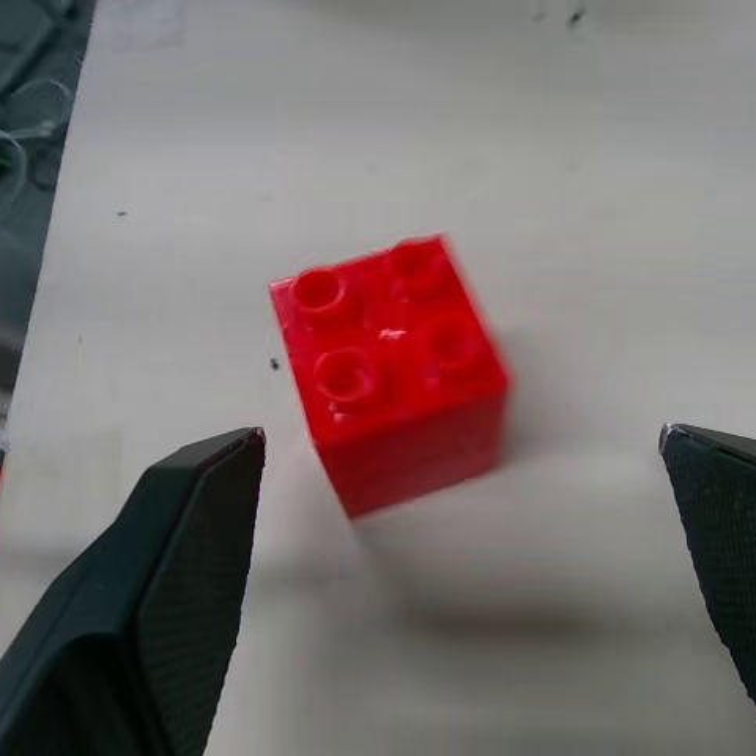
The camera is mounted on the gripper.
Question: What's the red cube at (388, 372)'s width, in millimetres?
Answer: ~30 millimetres

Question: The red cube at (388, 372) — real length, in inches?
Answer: ~1.7 inches

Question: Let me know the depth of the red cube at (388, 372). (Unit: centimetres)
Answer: ~9.4 centimetres

